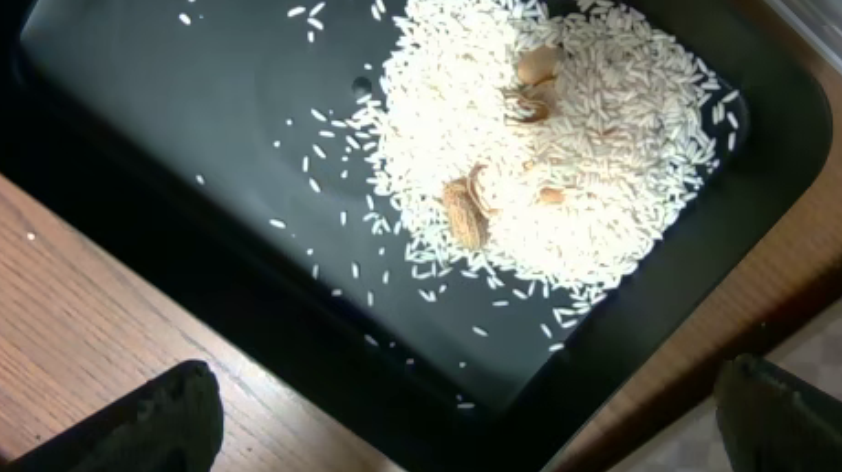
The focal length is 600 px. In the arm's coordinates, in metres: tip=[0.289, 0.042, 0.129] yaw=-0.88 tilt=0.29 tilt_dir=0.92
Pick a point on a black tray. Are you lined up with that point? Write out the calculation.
Black tray: pixel (107, 99)
Spot straight below the gripper: (485, 208)
Error right in the image ≈ -0.153 m
Error up in the image ≈ 0.039 m
Image right, in the arm's axes = (cos(yaw), sin(yaw)) = (cos(-0.88), sin(-0.88)) = (0.637, -0.771)
Image up, in the arm's axes = (-sin(yaw), cos(yaw)) = (0.771, 0.637)
Move = error right × image right + error up × image up = -0.153 × (0.637, -0.771) + 0.039 × (0.771, 0.637) = (-0.067, 0.143) m
New position = tip + move = (0.289, 0.042) + (-0.067, 0.143) = (0.222, 0.185) m
Distance to move = √((-0.067)² + 0.143²) = 0.158 m
Lined up (within 0.02 m)? 0.158 ≥ 0.02, so no
